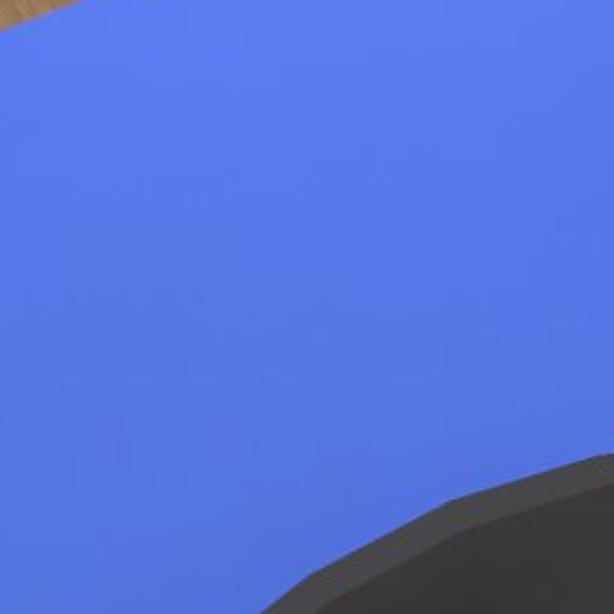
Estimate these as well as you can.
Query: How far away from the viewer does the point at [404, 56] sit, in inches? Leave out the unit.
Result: 6.9
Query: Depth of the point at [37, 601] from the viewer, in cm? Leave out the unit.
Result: 12.3
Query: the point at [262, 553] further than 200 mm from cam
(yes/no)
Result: no
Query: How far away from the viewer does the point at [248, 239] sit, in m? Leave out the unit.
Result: 0.154
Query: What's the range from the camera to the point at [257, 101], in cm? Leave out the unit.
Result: 16.6
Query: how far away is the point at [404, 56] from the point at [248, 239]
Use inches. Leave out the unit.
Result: 1.9
